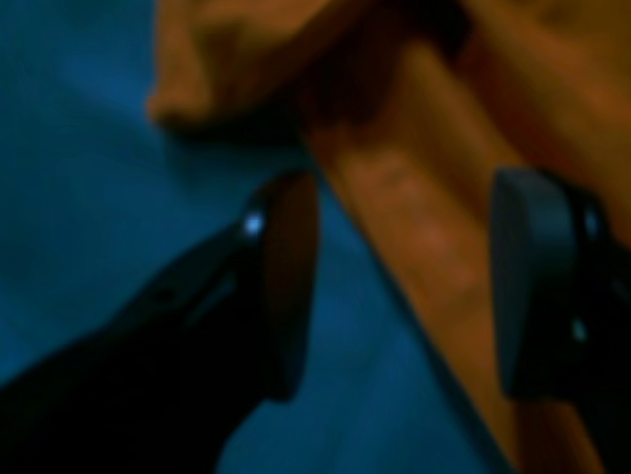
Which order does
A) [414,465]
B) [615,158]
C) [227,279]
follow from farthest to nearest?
[414,465] → [615,158] → [227,279]

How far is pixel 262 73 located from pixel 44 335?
21.1 cm

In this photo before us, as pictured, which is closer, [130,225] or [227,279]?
[227,279]

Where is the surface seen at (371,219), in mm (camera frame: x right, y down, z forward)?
(20, -6, 184)

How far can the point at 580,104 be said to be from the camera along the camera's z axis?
135mm

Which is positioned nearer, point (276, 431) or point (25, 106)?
point (276, 431)

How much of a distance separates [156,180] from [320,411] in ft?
0.433

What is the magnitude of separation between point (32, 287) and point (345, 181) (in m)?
0.222

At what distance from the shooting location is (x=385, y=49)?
0.180 meters

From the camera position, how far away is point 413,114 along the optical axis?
6.85 inches

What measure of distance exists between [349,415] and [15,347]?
23.6cm

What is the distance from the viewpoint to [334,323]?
199mm

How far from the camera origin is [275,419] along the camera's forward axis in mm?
218

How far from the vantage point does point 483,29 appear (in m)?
0.155

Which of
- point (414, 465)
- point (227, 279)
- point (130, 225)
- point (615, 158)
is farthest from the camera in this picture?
point (130, 225)

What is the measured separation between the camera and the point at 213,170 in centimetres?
23.9

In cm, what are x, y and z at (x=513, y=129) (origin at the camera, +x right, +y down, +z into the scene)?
(6.0, -3.3, 15.3)

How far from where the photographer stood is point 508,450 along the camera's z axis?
14.7 cm

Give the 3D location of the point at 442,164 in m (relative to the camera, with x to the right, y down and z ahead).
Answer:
(0.041, -0.024, 0.167)

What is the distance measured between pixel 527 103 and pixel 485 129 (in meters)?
0.015

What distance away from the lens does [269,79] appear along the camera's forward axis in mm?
206

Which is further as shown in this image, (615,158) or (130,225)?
(130,225)

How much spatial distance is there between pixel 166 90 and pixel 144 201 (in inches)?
2.14
